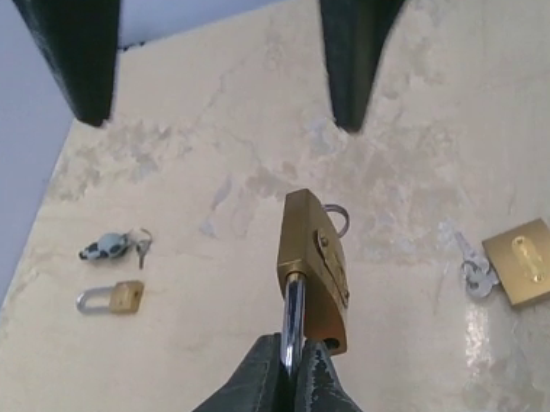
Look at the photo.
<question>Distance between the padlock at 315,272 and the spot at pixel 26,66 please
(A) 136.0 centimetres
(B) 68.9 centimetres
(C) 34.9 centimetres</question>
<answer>(B)</answer>
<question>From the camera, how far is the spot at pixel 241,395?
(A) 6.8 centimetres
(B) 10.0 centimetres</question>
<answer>(B)</answer>
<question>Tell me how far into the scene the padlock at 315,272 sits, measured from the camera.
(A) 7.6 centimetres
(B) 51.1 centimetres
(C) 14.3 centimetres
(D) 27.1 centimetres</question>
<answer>(C)</answer>
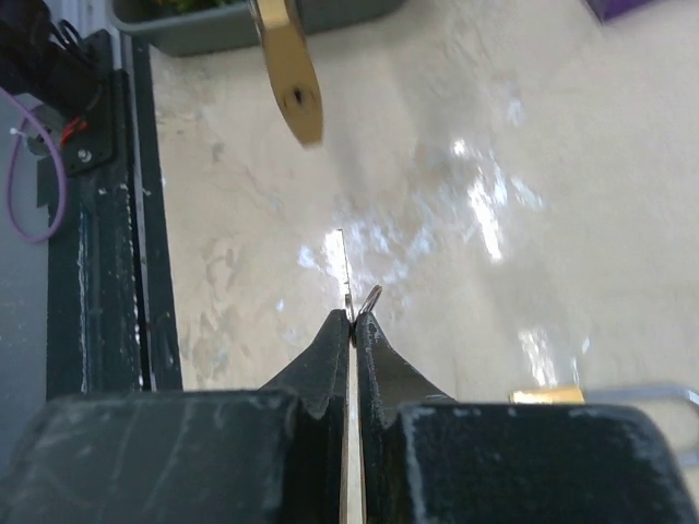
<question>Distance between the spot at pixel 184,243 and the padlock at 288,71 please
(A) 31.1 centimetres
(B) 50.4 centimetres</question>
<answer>(A)</answer>
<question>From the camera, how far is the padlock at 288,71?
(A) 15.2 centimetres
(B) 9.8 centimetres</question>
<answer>(A)</answer>
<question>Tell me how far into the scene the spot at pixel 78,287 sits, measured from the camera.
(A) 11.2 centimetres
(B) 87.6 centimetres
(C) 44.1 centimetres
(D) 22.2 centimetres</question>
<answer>(C)</answer>
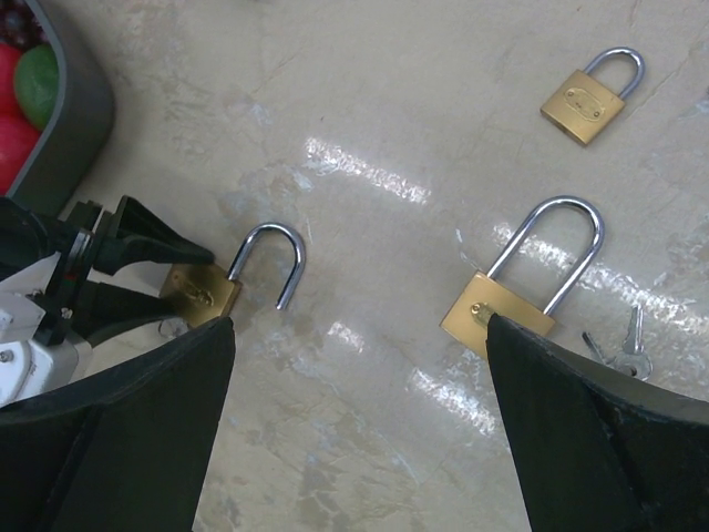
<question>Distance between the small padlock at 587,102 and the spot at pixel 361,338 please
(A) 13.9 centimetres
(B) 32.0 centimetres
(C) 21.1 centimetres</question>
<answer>(C)</answer>
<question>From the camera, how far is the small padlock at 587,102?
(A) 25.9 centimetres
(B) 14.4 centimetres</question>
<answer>(A)</answer>
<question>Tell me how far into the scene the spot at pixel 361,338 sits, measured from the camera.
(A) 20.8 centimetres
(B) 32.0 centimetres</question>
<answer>(B)</answer>
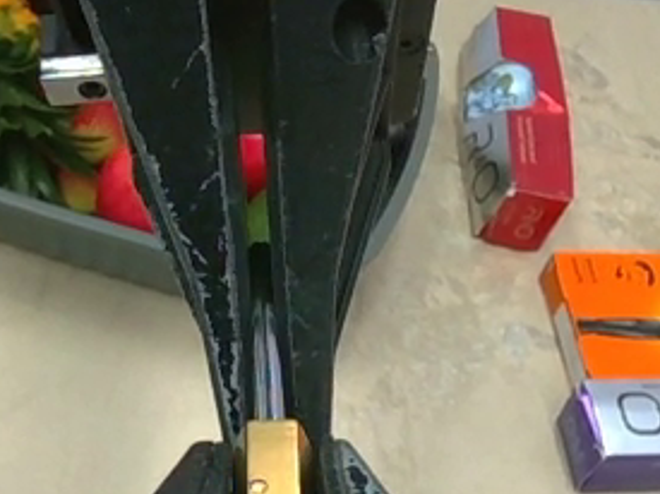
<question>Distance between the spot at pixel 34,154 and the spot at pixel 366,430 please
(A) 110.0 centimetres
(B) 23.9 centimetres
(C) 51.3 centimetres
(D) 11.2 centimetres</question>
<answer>(B)</answer>
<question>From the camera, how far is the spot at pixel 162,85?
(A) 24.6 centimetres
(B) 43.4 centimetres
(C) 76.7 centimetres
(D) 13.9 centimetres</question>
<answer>(D)</answer>
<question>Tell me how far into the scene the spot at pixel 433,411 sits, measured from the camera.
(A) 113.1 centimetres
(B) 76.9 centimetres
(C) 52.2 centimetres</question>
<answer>(C)</answer>
